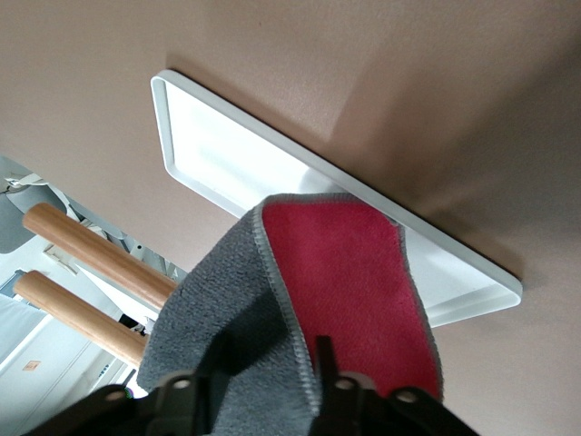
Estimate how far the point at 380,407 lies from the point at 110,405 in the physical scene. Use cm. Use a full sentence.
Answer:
Taking depth into account, the point at 110,405 and the point at 380,407 are 8.3cm apart.
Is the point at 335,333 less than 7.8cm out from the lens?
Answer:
no
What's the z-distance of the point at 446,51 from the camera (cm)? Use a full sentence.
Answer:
From where the picture was taken, the point at 446,51 is about 11.9cm away.
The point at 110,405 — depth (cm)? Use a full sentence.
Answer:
The camera's distance to the point at 110,405 comes out to 10.3cm.
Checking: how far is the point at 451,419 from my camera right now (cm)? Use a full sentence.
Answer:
Seen from the camera, the point at 451,419 lies at a depth of 9.8cm.
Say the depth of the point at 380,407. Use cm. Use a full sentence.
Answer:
The point at 380,407 has a depth from the camera of 11.1cm.
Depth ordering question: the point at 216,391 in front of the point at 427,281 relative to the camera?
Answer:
yes
